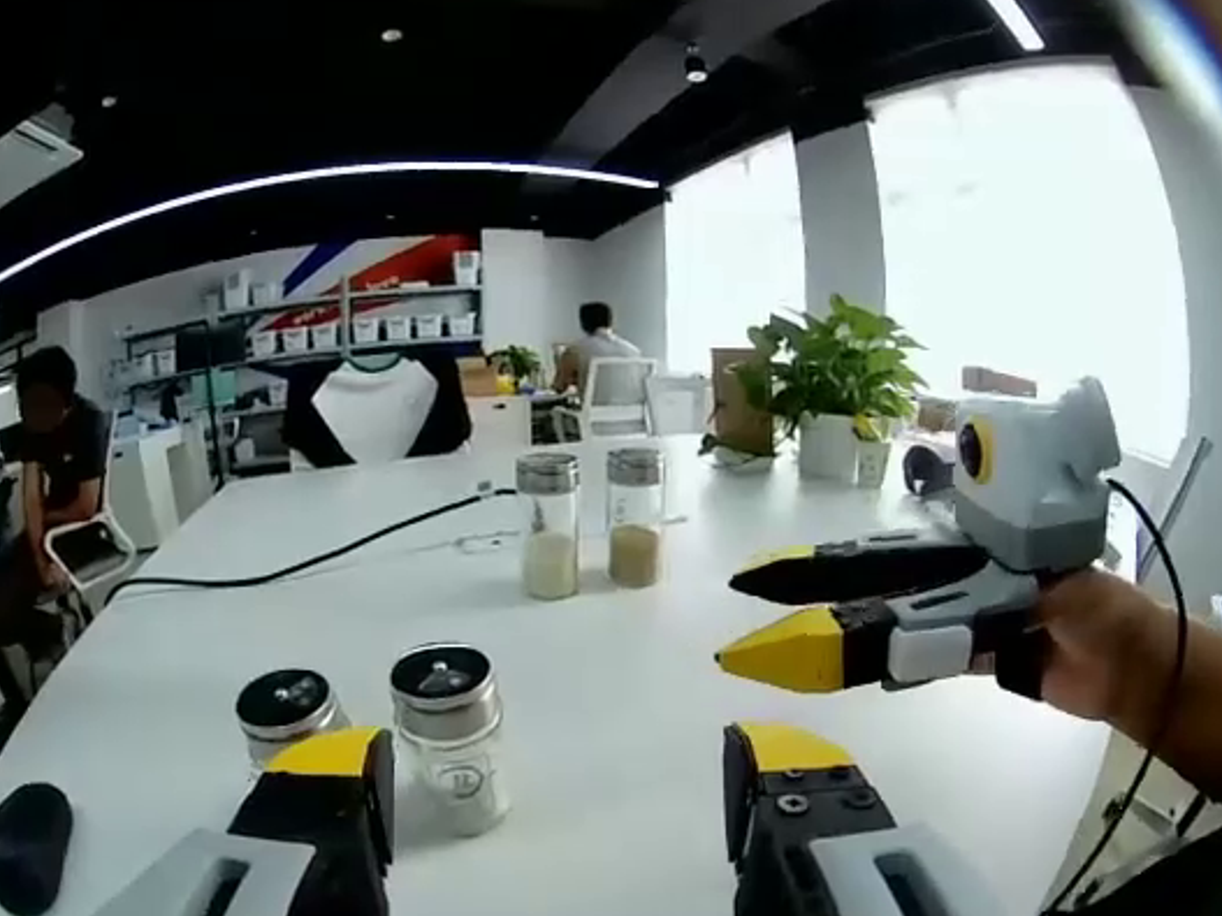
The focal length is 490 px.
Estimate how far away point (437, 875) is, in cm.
17.3
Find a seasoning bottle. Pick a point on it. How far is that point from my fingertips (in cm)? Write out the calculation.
Where the fingertips would meet: pixel (553, 705), depth ≈ 12.4 cm
Seasoning bottle: pixel (636, 469), depth ≈ 43.3 cm
Forward = object depth - fingertip depth = 43.3 - 12.4 = 30.9 cm
Right of the fingertips ≈ 6.9 cm
Down from the fingertips ≈ -9.3 cm
Straight-line distance = sqrt(forward^2 + right^2 + down^2) = sqrt(30.9^2 + 6.9^2 + (-9.3)^2) = 33.0 cm
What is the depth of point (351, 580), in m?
0.477
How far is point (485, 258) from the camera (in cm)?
482.8
